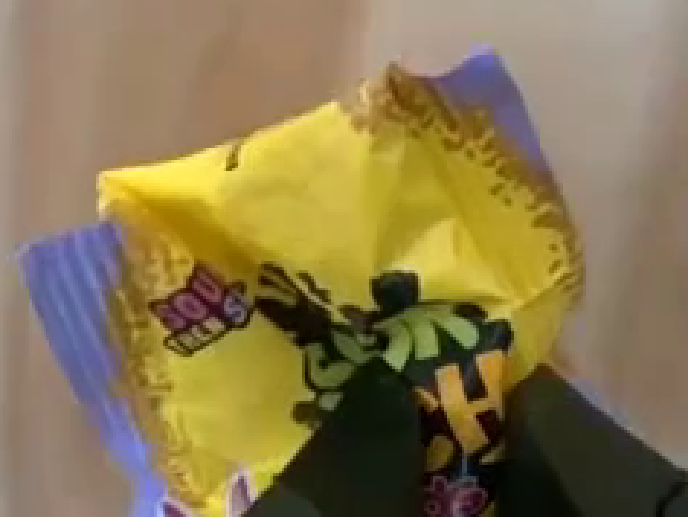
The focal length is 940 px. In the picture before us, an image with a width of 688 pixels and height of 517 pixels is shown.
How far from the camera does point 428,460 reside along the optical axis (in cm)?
9.3

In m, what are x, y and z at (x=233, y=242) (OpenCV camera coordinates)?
(-0.012, -0.002, 0.099)

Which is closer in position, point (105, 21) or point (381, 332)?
point (381, 332)

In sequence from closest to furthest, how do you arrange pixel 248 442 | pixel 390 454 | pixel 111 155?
pixel 390 454
pixel 248 442
pixel 111 155

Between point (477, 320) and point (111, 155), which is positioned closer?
point (477, 320)

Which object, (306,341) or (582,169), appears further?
(582,169)

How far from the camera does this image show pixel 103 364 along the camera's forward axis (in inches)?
4.33

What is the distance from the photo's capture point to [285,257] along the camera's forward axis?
0.097 meters

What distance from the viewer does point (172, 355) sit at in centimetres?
10.5

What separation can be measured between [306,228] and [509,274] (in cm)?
2.1

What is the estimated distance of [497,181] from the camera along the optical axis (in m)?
0.099

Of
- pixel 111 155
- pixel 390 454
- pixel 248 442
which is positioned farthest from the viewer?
pixel 111 155

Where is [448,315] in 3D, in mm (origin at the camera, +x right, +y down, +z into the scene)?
(11, 6, 95)

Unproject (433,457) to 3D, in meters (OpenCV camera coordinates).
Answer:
(0.009, 0.020, 0.093)

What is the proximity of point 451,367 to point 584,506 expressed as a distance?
0.080ft

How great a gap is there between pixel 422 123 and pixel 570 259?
0.070ft

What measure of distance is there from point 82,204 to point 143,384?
0.032 meters

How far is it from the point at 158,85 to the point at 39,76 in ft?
0.049

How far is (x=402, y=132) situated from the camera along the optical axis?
0.097 meters

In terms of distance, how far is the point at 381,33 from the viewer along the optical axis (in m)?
0.125

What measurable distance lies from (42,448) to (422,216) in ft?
0.235

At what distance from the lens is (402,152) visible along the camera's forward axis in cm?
9.7

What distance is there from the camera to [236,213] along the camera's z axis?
0.098m
